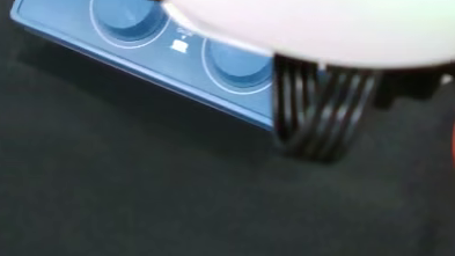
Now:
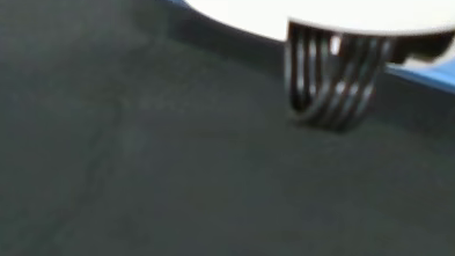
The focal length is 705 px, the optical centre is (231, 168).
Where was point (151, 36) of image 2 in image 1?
[2, 59]
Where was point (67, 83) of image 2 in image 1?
out of view
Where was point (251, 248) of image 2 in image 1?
[69, 247]
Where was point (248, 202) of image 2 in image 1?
[71, 208]
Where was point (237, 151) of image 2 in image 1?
[67, 163]
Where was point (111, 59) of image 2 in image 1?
out of view
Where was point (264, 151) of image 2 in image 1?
[91, 165]
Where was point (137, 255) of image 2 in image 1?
out of view
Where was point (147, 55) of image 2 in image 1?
out of view
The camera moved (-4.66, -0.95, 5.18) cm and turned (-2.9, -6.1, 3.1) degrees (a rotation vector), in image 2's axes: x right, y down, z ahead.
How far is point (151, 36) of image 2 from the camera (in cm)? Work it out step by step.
In image 1: (2, 59)
Lens distortion: small
Corrected for the turn = (2, 59) rotated by (2.9, 6.1, -3.1) degrees = (75, 36)
Parallax in x = 75 - 151 = -76 px
Pixels from centre = 75 - 231 = -156 px
Depth = (focal length × move right - pixels from centre × move ahead) / parallax = (705 × (-4.66) - (-156) × 5.18) / (-76) = (-3285.3 - (-808.08)) / (-76) = -2477.22 / (-76) = 32.6 cm
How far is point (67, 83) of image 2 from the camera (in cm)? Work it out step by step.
In image 1: out of view, so can't triangulate
Depth by eye ≈ 32.8 cm
